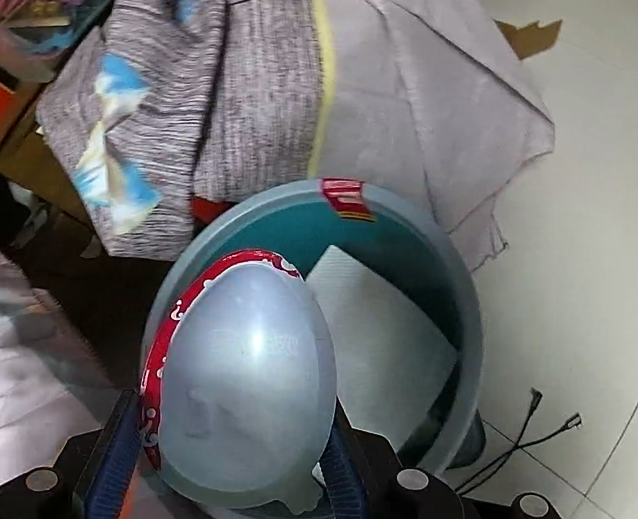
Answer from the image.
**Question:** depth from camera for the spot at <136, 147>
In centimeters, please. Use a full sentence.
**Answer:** In this image, the depth of the spot at <136, 147> is roughly 29.6 cm.

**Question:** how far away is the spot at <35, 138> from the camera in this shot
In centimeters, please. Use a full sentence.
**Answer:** In this image, the depth of the spot at <35, 138> is roughly 51.4 cm.

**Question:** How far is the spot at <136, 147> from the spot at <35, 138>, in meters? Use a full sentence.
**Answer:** The 3D distance between the spot at <136, 147> and the spot at <35, 138> comes to 0.364 m.

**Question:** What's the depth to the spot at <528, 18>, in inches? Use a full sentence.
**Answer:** The spot at <528, 18> appears at a camera distance of 32.2 in.

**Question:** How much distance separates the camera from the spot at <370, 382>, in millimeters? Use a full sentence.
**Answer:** Looking through the camera, the spot at <370, 382> is about 268 mm away.

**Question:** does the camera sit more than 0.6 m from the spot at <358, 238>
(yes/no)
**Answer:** no

